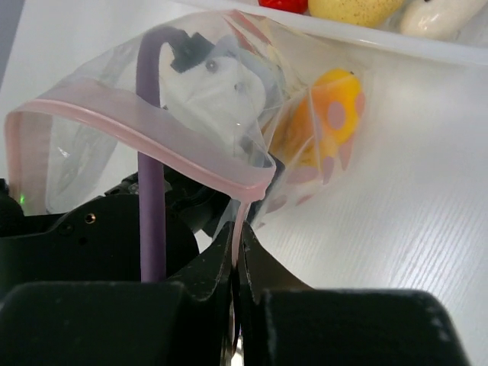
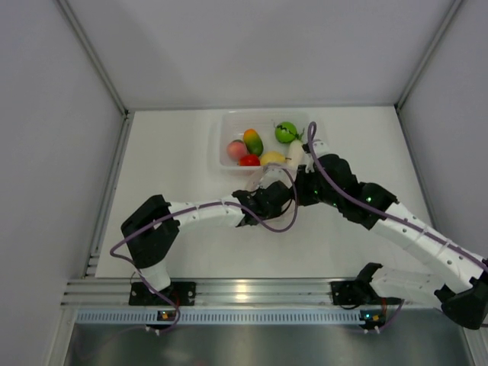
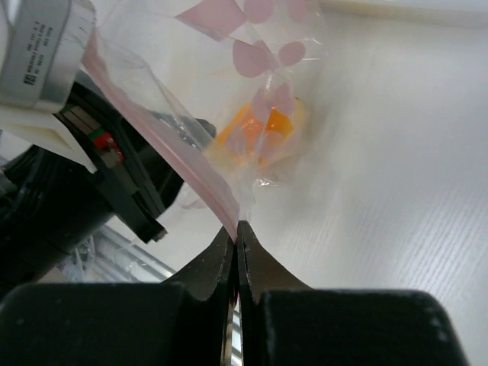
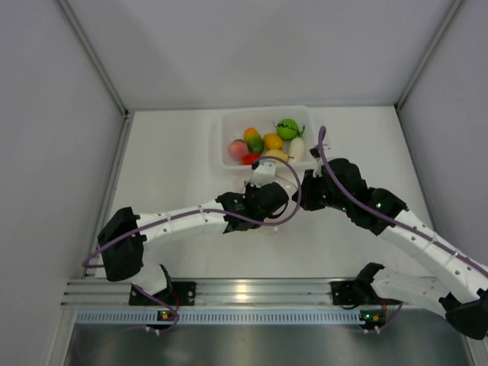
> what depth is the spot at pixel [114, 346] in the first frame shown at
3.0 cm
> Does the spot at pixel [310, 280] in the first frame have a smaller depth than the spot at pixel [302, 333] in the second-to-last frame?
no
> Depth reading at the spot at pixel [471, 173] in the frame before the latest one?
28.3 cm
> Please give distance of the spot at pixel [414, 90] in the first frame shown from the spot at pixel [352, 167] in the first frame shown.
10.1 cm
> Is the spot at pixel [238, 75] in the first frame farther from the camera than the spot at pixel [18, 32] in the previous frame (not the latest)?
yes
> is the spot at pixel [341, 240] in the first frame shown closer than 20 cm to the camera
no
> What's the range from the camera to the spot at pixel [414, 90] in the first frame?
31.1 cm
